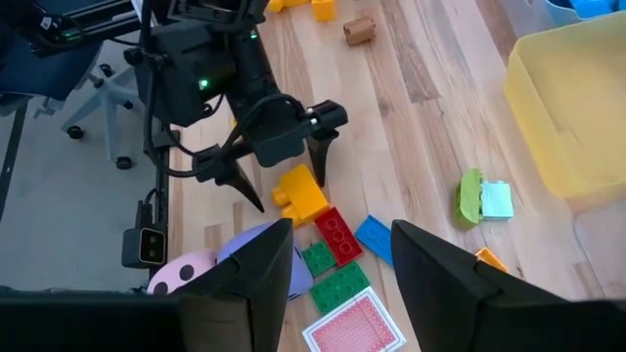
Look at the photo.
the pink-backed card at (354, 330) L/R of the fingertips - right
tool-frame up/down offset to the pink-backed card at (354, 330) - down: 21.6 centimetres
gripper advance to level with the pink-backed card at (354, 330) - 16.2 centimetres
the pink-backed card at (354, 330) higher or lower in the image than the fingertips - lower
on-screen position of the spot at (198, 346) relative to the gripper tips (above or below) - below
